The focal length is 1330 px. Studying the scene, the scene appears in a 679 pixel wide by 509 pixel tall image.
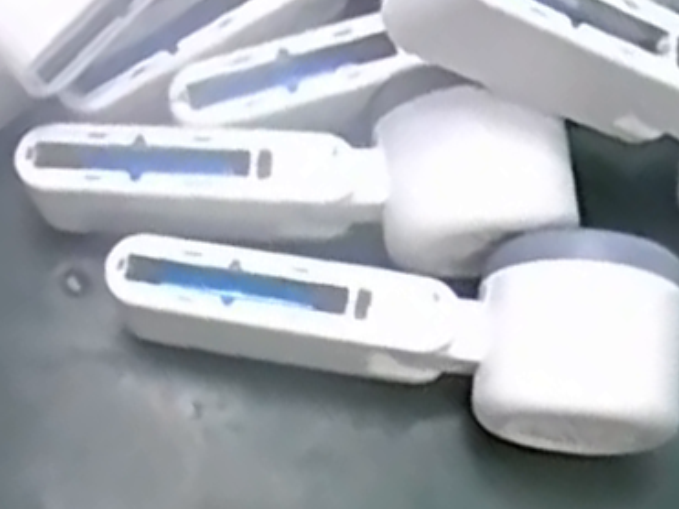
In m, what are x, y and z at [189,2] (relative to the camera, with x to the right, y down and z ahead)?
(-0.048, -0.081, 0.421)

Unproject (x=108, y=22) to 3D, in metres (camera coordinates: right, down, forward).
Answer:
(-0.068, -0.068, 0.386)

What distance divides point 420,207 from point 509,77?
4.7cm

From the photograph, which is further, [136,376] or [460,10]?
[136,376]

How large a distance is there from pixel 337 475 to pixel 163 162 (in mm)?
108

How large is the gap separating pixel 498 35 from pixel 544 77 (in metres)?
0.028

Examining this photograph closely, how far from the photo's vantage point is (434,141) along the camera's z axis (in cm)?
40.2

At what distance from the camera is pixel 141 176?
1.297ft

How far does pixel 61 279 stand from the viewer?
16.74 inches

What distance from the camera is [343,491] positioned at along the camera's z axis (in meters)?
0.402

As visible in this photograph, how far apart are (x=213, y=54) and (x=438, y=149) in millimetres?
77

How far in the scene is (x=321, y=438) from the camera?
411mm

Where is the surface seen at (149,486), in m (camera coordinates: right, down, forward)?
(-0.058, 0.071, 0.403)

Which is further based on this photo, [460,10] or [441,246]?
[441,246]

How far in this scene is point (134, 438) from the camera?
40.9 cm

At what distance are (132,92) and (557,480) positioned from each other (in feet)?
0.578

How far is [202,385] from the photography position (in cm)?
42.0

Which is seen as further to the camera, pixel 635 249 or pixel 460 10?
pixel 635 249

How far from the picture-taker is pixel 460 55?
376mm

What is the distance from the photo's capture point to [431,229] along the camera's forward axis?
1.320 ft

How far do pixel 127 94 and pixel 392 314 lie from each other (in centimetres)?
10.8
